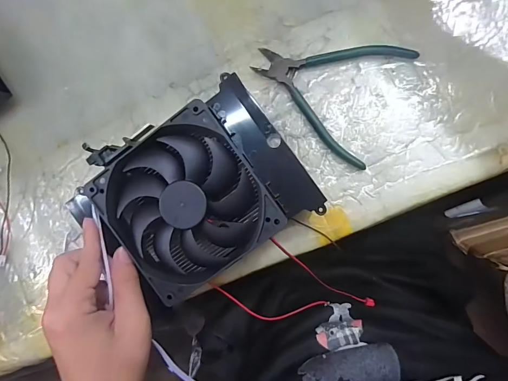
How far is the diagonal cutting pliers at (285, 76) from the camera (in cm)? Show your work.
Opposite edges: (260, 52), (419, 53)
Physical size across the view ≈ 15.4 cm
Size in the image = √((419 - 260)² + (53 - 52)²) = 159 px
Focal length ≈ 330 px
Depth = focal length · physical size / size in the image = 330 · 15.4 / 159 = 32.0 cm
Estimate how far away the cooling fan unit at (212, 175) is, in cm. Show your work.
Opposite edges: (79, 224), (261, 109)
Physical size across the view ≈ 17.6 cm
Size in the image = √((261 - 79)² + (224 - 109)²) = 215 px
Depth = focal length · physical size / size in the image = 330 · 17.6 / 215 = 27.0 cm
